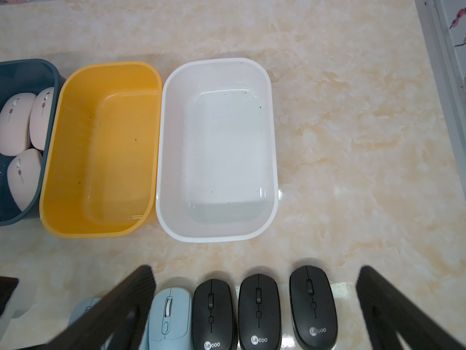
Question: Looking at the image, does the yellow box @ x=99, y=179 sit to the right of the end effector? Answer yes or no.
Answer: No.

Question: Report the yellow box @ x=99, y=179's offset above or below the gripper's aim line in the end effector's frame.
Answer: 10.2 centimetres down.

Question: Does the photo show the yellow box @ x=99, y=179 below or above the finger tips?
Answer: Above.

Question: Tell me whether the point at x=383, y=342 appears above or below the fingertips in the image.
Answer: Below.

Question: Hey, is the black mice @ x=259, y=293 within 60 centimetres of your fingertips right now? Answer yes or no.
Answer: Yes.

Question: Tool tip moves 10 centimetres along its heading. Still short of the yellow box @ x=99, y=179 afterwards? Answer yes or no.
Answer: Yes.

